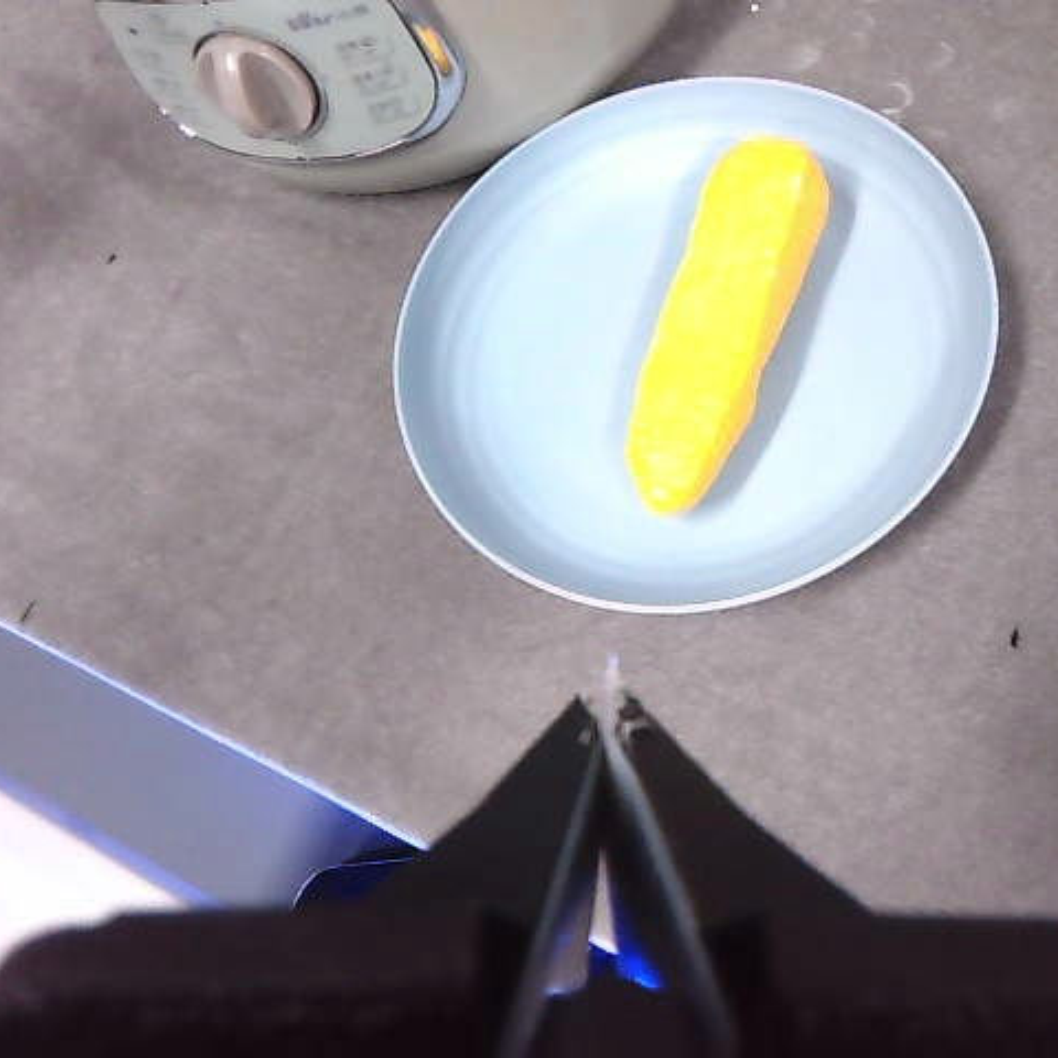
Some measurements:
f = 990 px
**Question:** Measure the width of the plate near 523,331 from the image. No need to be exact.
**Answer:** 20 cm.

